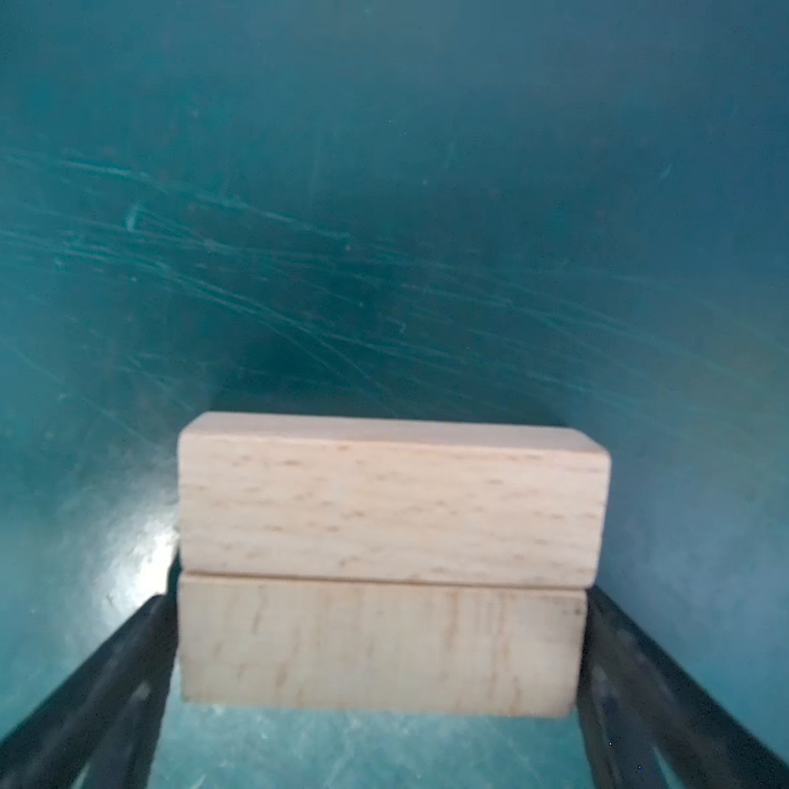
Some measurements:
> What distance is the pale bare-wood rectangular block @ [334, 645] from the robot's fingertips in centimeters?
1.3
